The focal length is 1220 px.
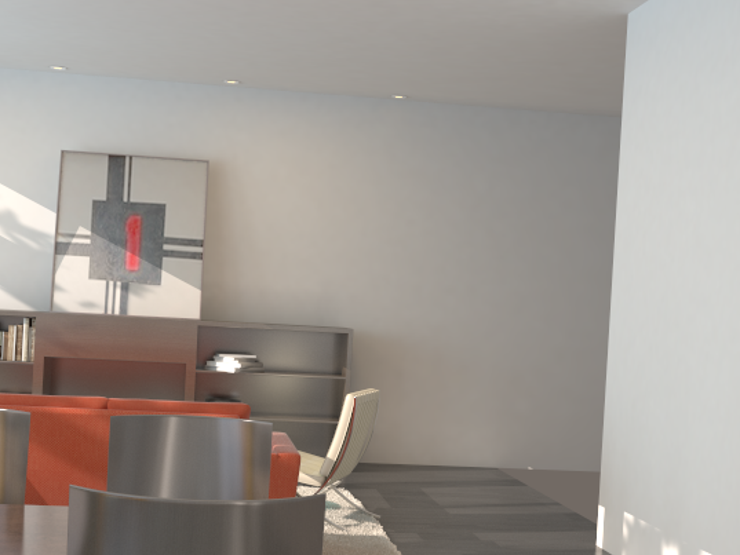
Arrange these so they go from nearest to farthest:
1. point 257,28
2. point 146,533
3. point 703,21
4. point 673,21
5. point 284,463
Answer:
1. point 146,533
2. point 284,463
3. point 703,21
4. point 673,21
5. point 257,28

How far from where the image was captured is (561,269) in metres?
10.8

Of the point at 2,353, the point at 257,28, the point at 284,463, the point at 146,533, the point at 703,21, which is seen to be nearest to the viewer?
the point at 146,533

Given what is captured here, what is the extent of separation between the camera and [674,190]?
6370 mm

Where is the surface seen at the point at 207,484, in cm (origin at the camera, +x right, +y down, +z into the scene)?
(-49, 62, 366)

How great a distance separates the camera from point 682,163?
6.29 m

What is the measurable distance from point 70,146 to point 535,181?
13.1ft

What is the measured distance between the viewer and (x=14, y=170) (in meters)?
10.2

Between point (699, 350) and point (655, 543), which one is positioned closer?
point (699, 350)

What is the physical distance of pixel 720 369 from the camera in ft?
18.6

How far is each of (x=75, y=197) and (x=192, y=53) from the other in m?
1.75

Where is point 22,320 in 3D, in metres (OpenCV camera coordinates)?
(-2.85, 0.35, 10.00)

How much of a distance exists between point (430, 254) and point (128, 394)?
287 cm

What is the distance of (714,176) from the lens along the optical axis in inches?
232

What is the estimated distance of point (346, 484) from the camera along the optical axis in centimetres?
916

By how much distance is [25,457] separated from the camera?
11.5 ft

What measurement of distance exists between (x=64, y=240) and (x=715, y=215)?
583cm

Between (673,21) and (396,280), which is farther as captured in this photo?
(396,280)

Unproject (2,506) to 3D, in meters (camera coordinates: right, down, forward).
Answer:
(-1.03, 0.64, 3.39)

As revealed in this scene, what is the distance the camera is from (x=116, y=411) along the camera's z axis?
5.49m

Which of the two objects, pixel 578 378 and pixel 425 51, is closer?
pixel 425 51

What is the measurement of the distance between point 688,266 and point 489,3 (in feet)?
6.87

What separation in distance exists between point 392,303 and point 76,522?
8.42m
